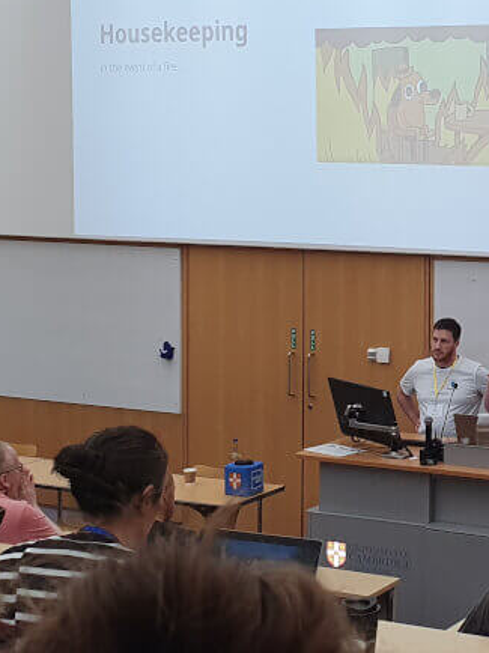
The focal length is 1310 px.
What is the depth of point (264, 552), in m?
4.094
